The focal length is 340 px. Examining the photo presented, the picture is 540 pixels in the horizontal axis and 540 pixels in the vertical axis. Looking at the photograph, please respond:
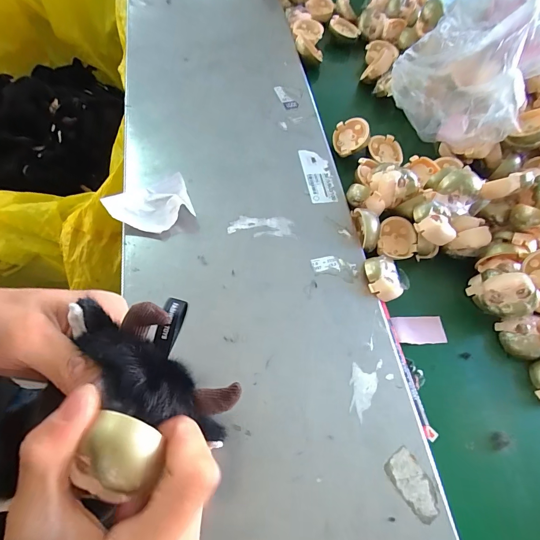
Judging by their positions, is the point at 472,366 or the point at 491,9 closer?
the point at 472,366

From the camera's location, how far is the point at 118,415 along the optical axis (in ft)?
0.500

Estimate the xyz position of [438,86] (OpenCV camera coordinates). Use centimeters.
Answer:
(22.3, -24.3, 45.2)

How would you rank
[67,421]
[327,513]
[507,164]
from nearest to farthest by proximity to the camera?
1. [67,421]
2. [327,513]
3. [507,164]

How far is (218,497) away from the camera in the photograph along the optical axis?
25.1 centimetres

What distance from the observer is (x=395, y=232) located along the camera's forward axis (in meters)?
0.384

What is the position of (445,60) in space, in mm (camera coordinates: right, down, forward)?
(219, -261, 423)

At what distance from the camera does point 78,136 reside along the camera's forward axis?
2.255 feet

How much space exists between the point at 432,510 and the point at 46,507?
259 mm

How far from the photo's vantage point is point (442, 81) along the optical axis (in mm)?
446

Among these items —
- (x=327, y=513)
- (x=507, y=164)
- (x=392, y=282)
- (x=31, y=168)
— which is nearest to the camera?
(x=327, y=513)

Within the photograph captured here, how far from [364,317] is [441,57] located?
0.346 metres

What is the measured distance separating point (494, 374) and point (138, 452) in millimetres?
350

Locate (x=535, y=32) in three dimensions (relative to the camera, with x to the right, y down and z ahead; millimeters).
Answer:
(298, -266, 382)

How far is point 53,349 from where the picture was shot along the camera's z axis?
172 mm

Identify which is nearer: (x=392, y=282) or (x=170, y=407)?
(x=170, y=407)

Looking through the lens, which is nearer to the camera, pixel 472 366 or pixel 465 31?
pixel 472 366

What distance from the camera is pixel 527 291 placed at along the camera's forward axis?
332 mm

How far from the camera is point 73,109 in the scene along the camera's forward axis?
68.9 cm

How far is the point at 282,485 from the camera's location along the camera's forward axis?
25.7 cm

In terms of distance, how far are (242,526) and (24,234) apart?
484mm

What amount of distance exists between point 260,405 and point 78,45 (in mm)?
912

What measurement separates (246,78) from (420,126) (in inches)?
9.45
